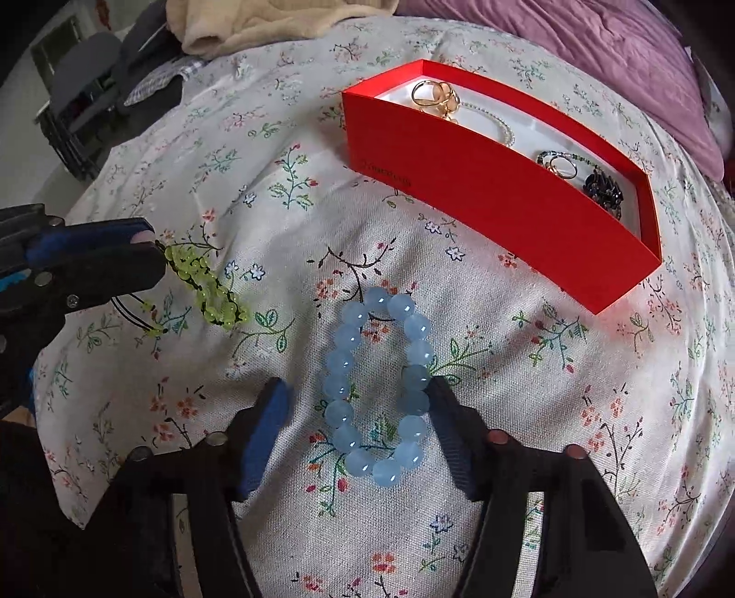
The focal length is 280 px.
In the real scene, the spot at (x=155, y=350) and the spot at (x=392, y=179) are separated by 0.167 meters, point to point.
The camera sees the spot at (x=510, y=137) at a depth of 0.131 meters.
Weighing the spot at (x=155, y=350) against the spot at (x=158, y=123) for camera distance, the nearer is the spot at (x=155, y=350).
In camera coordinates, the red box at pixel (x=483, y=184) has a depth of 0.116 meters.
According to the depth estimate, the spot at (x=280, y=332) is 0.128 meters from the camera.
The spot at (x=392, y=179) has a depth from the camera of 0.155 meters.
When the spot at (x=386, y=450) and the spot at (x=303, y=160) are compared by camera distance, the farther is the spot at (x=303, y=160).
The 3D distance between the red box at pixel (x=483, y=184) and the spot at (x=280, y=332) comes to 0.119 meters.
